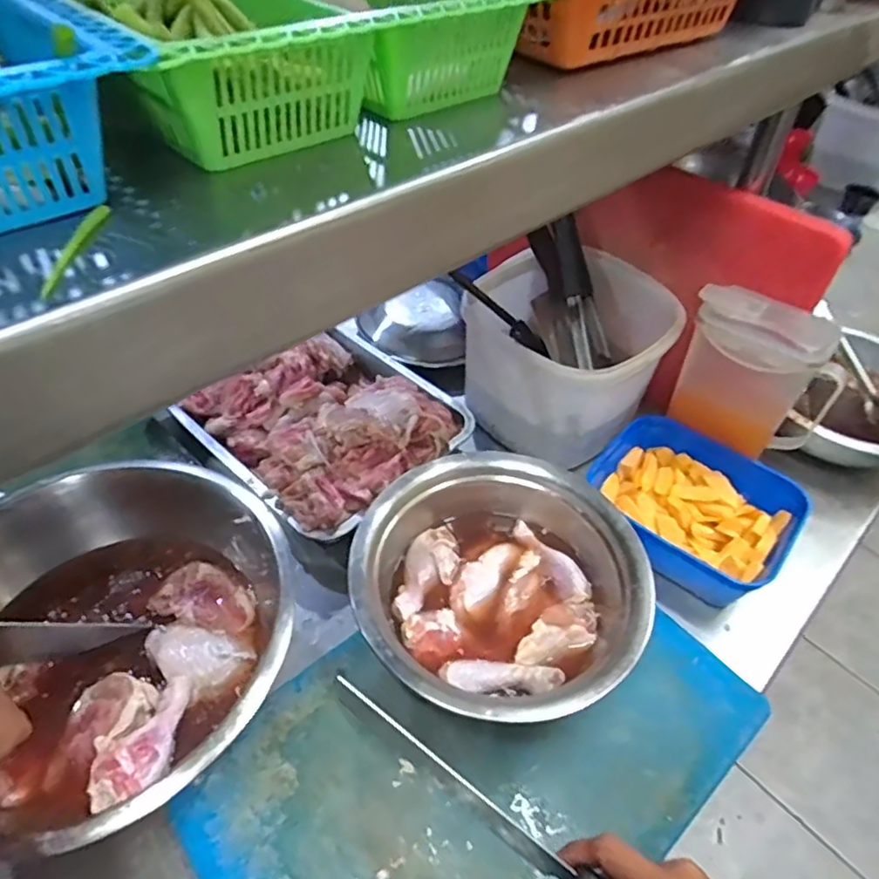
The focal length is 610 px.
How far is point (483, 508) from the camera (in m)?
0.503
